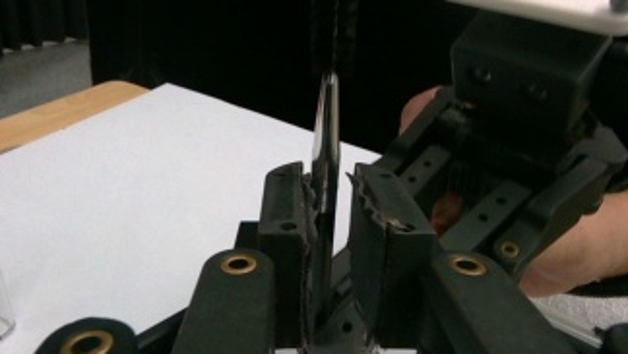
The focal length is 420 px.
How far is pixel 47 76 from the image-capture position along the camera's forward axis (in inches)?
78.03

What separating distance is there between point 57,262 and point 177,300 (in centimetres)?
10.1

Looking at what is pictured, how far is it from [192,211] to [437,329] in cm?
35.2

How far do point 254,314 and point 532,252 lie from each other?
11.3 cm

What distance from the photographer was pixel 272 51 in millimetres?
1052

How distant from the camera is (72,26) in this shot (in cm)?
236.2

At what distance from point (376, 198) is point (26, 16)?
263.6cm

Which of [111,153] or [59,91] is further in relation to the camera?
[59,91]

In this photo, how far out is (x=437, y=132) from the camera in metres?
0.185

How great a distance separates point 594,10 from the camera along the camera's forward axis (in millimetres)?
136

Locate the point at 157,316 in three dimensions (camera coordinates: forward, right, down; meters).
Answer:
(0.294, -0.112, 0.101)

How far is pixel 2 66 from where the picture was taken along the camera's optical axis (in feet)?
6.473

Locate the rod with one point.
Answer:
(324, 128)

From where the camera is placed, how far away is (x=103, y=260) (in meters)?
0.325

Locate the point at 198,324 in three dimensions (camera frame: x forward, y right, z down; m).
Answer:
(0.059, -0.017, 0.021)

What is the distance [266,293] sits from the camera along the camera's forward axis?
0.218 ft

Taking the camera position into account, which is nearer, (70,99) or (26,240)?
(26,240)

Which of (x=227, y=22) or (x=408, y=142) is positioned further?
(x=227, y=22)
